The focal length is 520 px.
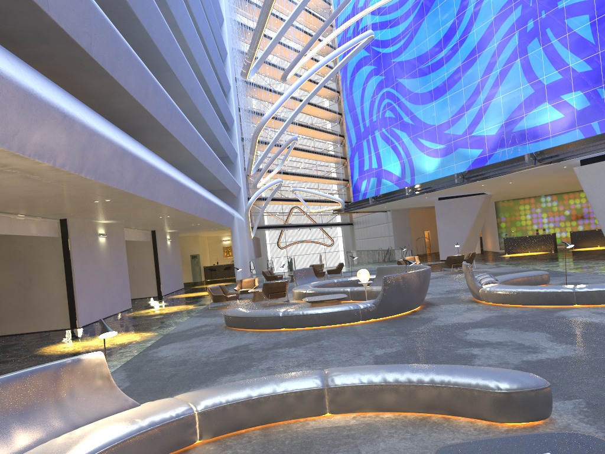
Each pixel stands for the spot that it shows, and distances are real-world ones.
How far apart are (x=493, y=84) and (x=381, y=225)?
25313 millimetres

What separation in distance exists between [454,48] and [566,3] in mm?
7580

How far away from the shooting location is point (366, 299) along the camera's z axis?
15.3 metres

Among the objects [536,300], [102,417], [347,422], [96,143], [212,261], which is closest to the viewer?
[102,417]

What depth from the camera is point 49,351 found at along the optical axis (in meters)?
12.2

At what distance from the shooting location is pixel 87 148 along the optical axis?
9086 mm

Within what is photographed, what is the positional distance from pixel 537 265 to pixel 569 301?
40.9ft

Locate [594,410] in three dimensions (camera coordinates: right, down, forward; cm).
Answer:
(277, 157, 496)

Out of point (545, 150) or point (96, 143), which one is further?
point (545, 150)

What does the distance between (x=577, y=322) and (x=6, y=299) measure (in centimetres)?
1570

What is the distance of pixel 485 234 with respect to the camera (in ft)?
138

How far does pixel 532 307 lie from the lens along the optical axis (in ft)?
37.3

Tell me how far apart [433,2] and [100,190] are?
2528 centimetres

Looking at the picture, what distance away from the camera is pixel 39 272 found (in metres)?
16.3

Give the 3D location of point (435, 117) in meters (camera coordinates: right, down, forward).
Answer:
(7.76, -7.46, 30.63)

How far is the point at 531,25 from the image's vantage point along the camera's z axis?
75.7 feet

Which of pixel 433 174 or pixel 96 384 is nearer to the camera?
pixel 96 384

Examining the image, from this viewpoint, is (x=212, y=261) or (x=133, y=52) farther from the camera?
(x=212, y=261)

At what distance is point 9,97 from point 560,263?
22.0 meters

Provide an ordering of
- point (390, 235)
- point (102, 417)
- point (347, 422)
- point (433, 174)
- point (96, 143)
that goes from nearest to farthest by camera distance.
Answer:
point (102, 417)
point (347, 422)
point (96, 143)
point (433, 174)
point (390, 235)

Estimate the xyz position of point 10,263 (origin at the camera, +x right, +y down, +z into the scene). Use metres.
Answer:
(-9.06, 0.59, 16.26)

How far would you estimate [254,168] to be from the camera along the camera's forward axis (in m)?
29.6

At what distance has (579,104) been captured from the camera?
69.2 feet
